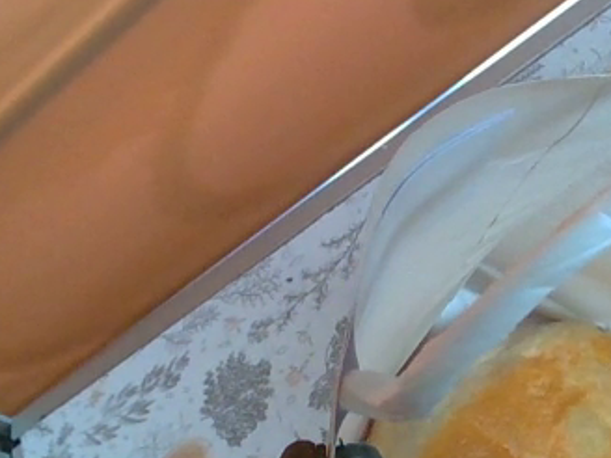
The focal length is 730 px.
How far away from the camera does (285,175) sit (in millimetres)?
535

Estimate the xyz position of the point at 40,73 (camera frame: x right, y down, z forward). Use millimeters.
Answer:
(-155, -91, 425)

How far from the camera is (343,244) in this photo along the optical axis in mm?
481

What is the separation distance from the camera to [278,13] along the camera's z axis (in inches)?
17.51

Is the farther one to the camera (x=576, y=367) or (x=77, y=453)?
(x=77, y=453)

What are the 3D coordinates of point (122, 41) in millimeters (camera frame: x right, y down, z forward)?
(-108, -110, 427)

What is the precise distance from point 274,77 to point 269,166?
7.4 cm

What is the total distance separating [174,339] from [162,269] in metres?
0.062

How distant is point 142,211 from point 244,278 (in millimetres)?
87

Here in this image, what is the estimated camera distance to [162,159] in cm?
49.3

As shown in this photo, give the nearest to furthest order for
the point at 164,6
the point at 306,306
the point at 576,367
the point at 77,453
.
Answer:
the point at 576,367, the point at 164,6, the point at 306,306, the point at 77,453

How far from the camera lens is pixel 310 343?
460 mm

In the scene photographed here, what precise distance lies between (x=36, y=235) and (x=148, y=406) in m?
0.143

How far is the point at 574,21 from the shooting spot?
0.463 metres

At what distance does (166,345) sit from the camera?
1.748 feet

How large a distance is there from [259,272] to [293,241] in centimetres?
3.2

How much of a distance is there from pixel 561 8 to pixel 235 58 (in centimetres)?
22.1

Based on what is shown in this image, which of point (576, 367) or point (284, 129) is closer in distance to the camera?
point (576, 367)

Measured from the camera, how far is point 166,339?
0.535m

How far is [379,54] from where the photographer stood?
0.485 m

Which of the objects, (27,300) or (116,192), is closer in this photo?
(116,192)

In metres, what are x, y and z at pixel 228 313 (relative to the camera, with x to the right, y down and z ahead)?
(-0.054, 0.059, 0.512)

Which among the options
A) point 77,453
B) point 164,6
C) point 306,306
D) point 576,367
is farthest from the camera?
point 77,453
